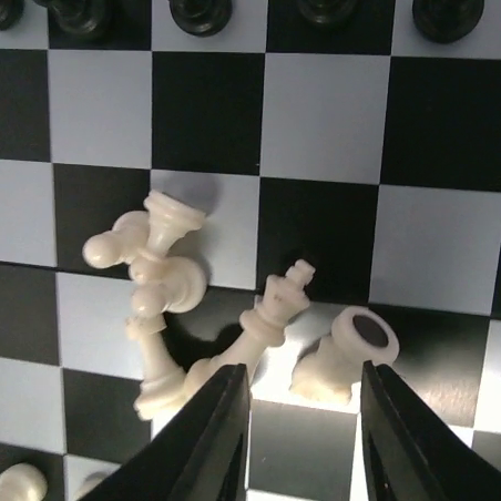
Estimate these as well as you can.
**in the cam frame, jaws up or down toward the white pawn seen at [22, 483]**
Down

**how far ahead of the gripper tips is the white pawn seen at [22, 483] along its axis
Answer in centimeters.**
Roughly 2.1 centimetres

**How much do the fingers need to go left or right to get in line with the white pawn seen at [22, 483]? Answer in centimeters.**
Left by 9.3 centimetres

